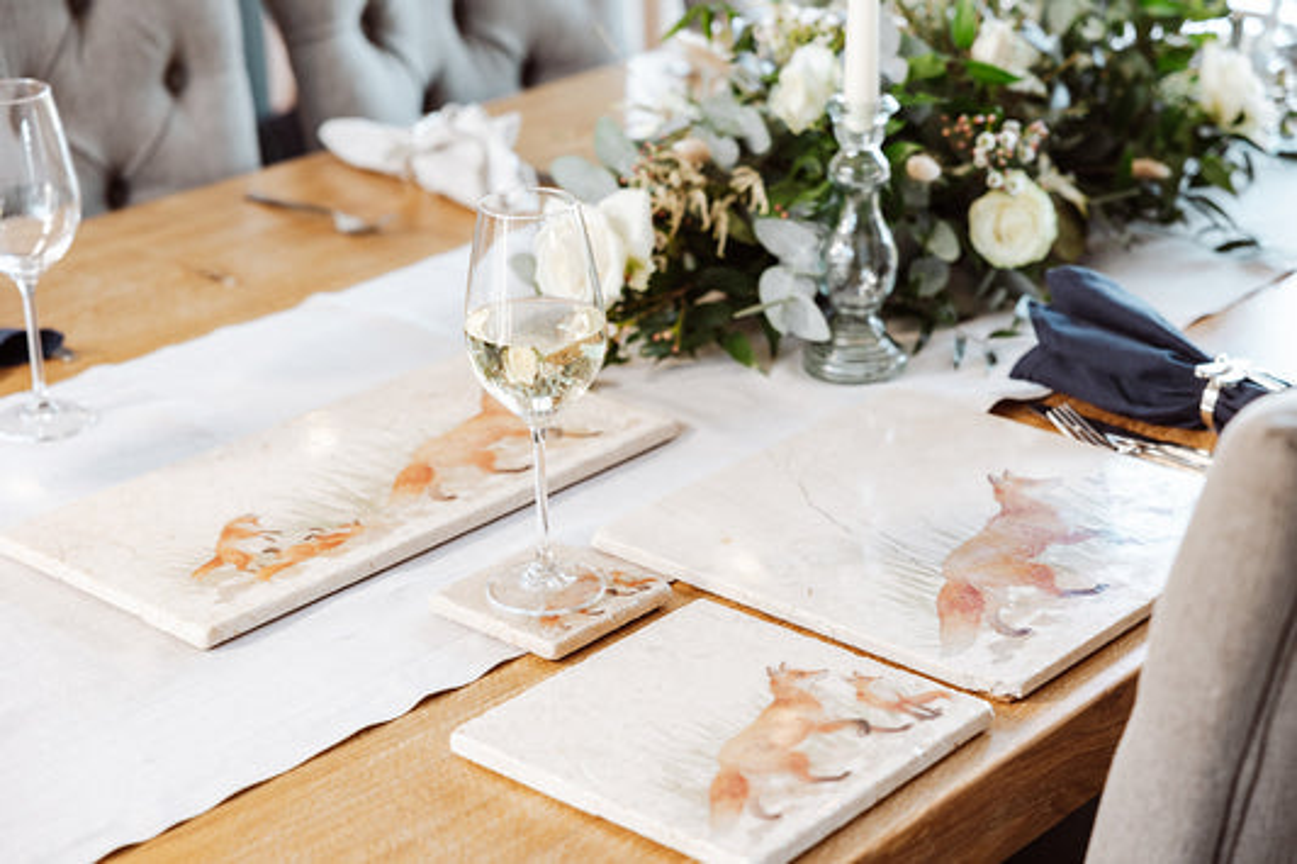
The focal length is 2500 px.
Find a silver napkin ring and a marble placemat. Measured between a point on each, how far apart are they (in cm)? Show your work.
Silver napkin ring: pixel (1217, 383), depth ≈ 146.9 cm
Marble placemat: pixel (930, 541), depth ≈ 133.6 cm
Offset in the image plane ≈ 20.3 cm
Depth offset = 146.9 − 133.6 = 13.3 cm
Straight-line distance = √(offset in the image plane² + depth offset²) = √(20.3² + 13.3²) = 24.3 cm
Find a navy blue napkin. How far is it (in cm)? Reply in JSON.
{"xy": [1120, 354], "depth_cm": 150.2}
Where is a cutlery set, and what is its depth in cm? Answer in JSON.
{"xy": [1125, 441], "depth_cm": 145.9}
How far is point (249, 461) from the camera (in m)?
1.452
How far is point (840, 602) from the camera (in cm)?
128.3
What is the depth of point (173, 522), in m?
1.383
